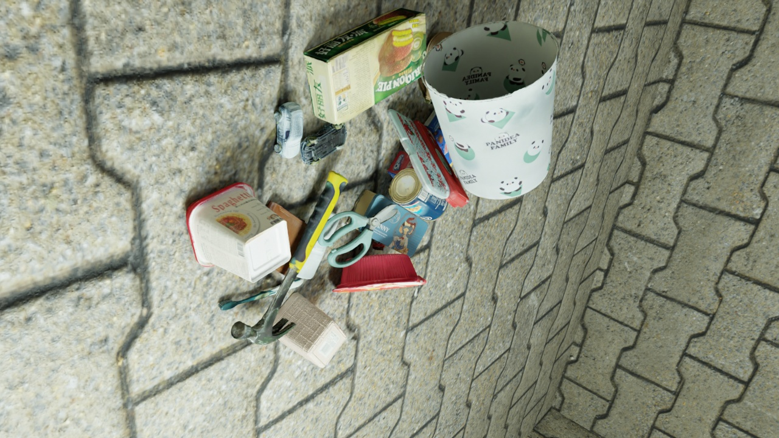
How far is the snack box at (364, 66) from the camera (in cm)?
94.1
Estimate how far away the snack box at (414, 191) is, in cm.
121.9
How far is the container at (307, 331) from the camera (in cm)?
105.6
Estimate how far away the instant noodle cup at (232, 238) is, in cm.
82.2
